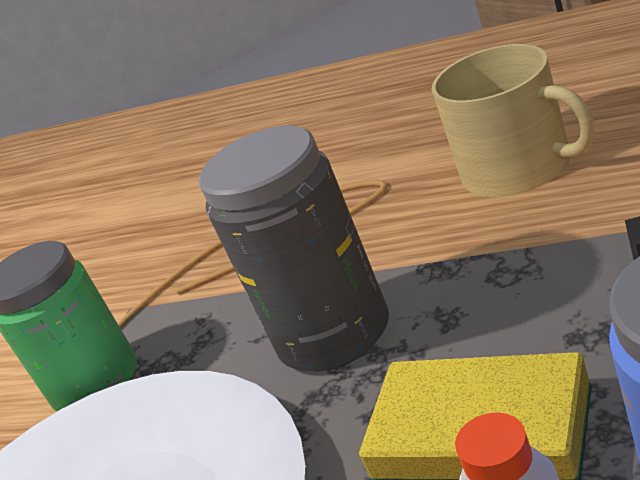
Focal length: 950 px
- range offset the mug at <510, 122> behind the sponge at <468, 391>: 0.165 m
- viewer distance to the jar at <61, 325>: 0.640 m
- point <190, 434> camera depth: 0.607 m
- which farther point <34, 109> vs point <574, 389>: point <34, 109>
